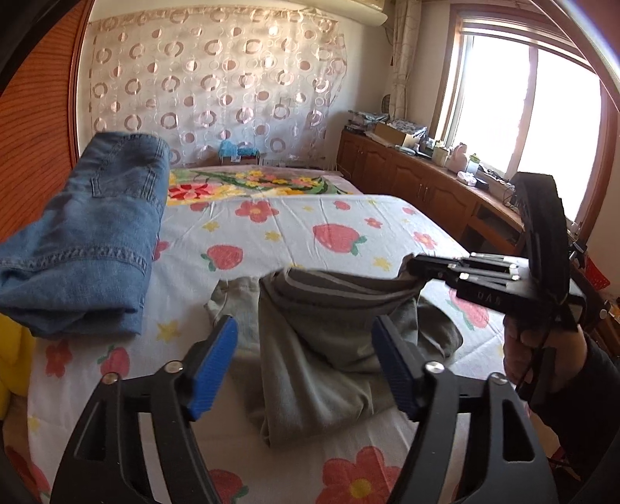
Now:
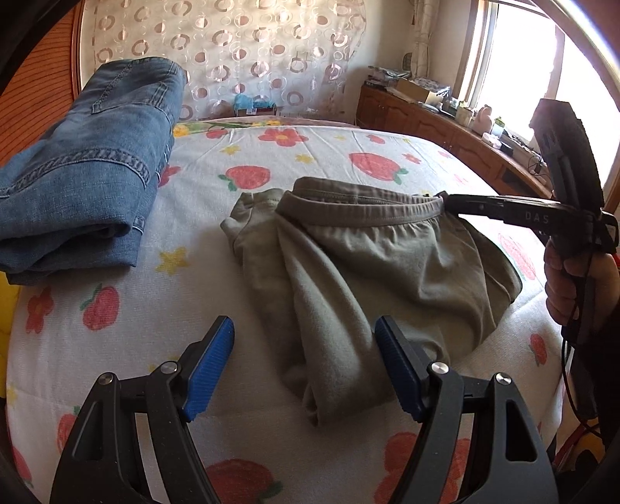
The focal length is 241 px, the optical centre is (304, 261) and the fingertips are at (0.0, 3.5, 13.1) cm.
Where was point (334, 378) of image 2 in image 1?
[285, 415]
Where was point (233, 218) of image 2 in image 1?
[213, 300]
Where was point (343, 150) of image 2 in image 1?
[309, 222]
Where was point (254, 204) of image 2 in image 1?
[228, 289]
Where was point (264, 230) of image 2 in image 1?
[237, 312]
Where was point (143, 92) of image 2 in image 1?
[135, 180]
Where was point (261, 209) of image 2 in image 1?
[234, 294]
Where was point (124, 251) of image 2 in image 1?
[131, 323]
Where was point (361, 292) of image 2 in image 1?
[310, 355]
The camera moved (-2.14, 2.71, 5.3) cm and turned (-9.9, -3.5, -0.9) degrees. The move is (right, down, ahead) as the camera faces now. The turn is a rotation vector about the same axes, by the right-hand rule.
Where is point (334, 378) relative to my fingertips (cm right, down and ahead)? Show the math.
Same point in image 1: (285, 415)
Lens distortion: too large to triangulate
Depth ≈ 8.6 cm
Right of the camera ≈ 1.2 cm
Down from the camera ≈ 4.6 cm
Offset = (right, down, depth) - fingertips = (1.2, 4.6, 8.6) - (0.0, 3.5, 13.1) = (1.2, 1.1, -4.5) cm
Between the fingers? maybe
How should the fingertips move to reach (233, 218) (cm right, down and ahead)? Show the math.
Same point in image 1: (213, 300)
Lens distortion: too large to triangulate
Depth ≈ 15.6 cm
Right of the camera ≈ -4.8 cm
Down from the camera ≈ -2.9 cm
Offset = (right, down, depth) - fingertips = (-4.8, -2.9, 15.6) - (0.0, 3.5, 13.1) = (-4.8, -6.4, 2.5) cm
Between the fingers? no
